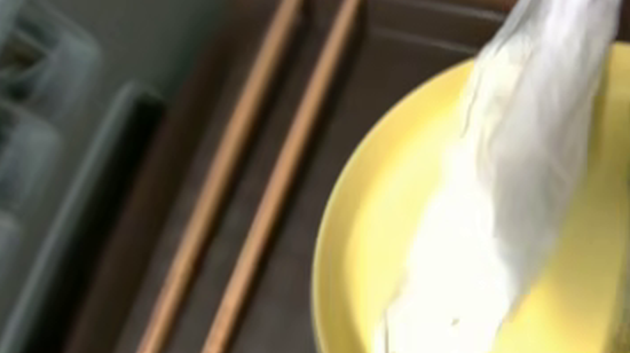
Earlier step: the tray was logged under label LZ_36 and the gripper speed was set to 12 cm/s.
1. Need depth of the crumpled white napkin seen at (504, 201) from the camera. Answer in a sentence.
It's roughly 211 millimeters from the lens.
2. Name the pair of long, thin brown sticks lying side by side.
a pair of chopsticks
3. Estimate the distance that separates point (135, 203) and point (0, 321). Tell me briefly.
About 75 millimeters apart.
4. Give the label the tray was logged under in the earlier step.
LZ_36
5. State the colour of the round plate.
The round plate is yellow.
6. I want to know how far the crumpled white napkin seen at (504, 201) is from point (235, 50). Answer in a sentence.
I get 153 millimeters.
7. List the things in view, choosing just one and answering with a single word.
plate
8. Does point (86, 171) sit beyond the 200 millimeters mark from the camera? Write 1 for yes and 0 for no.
1
